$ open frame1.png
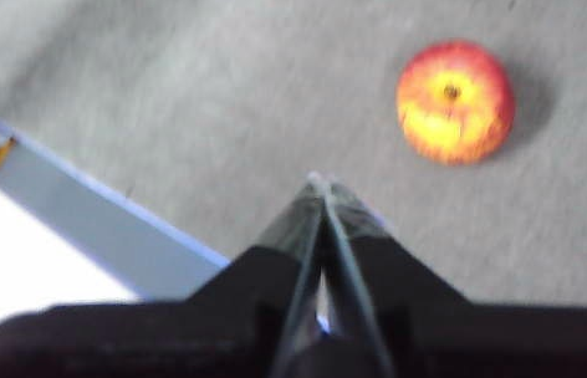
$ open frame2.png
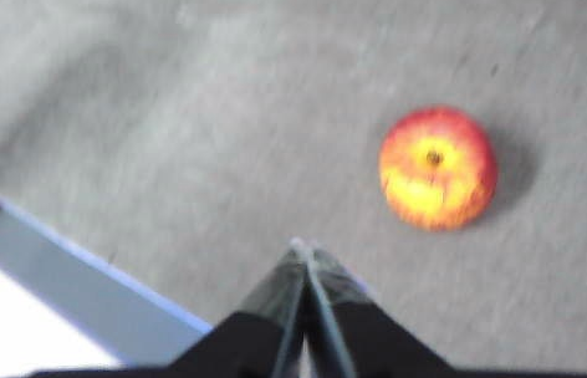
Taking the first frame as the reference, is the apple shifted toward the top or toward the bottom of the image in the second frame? toward the bottom
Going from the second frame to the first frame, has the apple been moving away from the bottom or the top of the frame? the bottom
